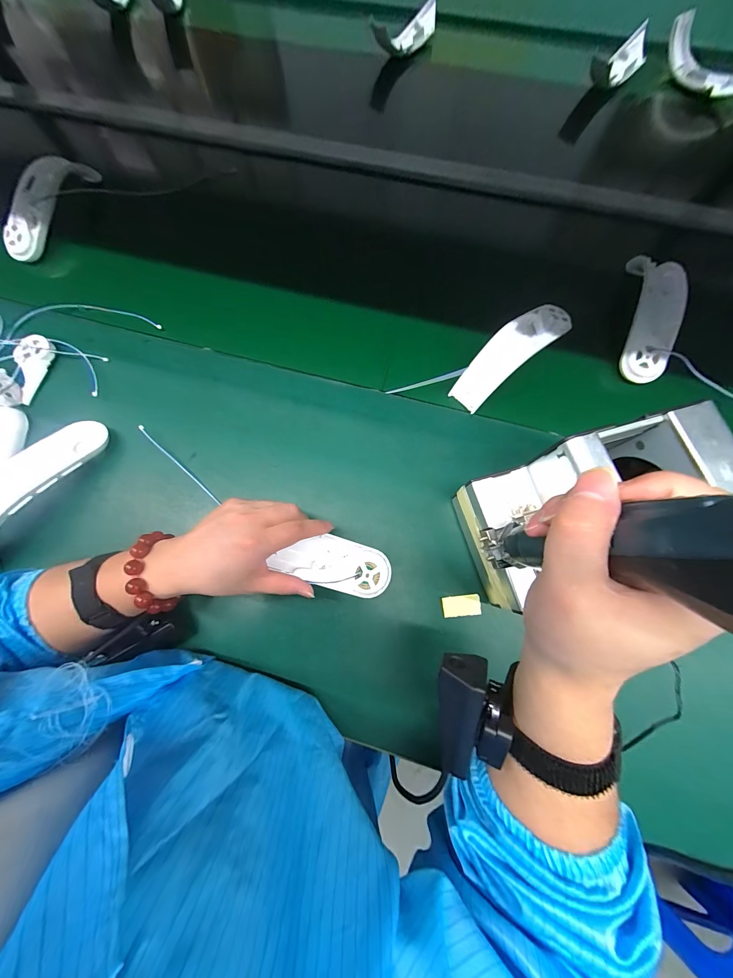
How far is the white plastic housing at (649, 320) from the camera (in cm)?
41.9
